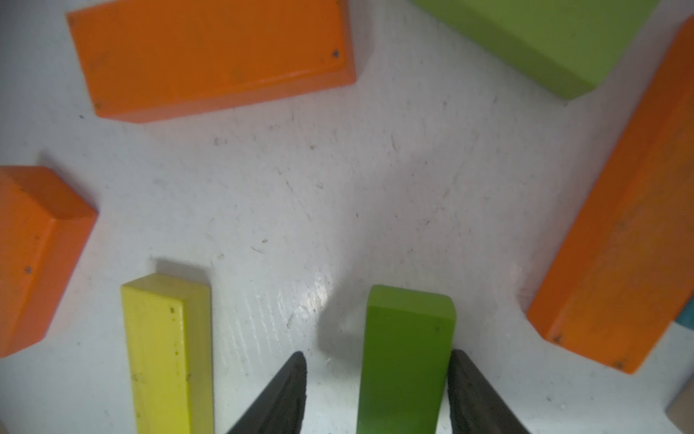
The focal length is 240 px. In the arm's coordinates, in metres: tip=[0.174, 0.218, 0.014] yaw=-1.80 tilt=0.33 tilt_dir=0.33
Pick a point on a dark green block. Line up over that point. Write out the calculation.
Dark green block: at (407, 357)
Spot straight below the gripper: (370, 363)
Offset right in the picture ≈ 0.013 m
Offset up in the picture ≈ 0.010 m
Picture right, in the arm's axes = (cos(yaw), sin(yaw)) = (cos(-1.80), sin(-1.80)) = (-0.227, -0.974)
Picture up, in the arm's axes = (-sin(yaw), cos(yaw)) = (0.974, -0.227)
Move = offset right × picture right + offset up × picture up = 0.013 × (-0.227, -0.974) + 0.010 × (0.974, -0.227) = (0.007, -0.015) m
New position = tip + move = (0.174, 0.218) + (0.007, -0.015) = (0.181, 0.203) m
Distance to move = √(0.007² + (-0.015)²) = 0.017 m
Lined up already (within 0.02 m)? 0.017 < 0.02, so yes
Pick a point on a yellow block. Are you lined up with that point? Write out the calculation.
Yellow block: at (165, 357)
Spot straight below the gripper: (370, 363)
Offset right in the picture ≈ -0.084 m
Offset up in the picture ≈ -0.002 m
Picture right, in the arm's axes = (cos(yaw), sin(yaw)) = (cos(-1.80), sin(-1.80)) = (-0.227, -0.974)
Picture up, in the arm's axes = (-sin(yaw), cos(yaw)) = (0.974, -0.227)
Move = offset right × picture right + offset up × picture up = -0.084 × (-0.227, -0.974) + (-0.002) × (0.974, -0.227) = (0.017, 0.082) m
New position = tip + move = (0.174, 0.218) + (0.017, 0.082) = (0.191, 0.300) m
Distance to move = √(0.017² + 0.082²) = 0.084 m
Lined up (within 0.02 m)? 0.084 ≥ 0.02, so no
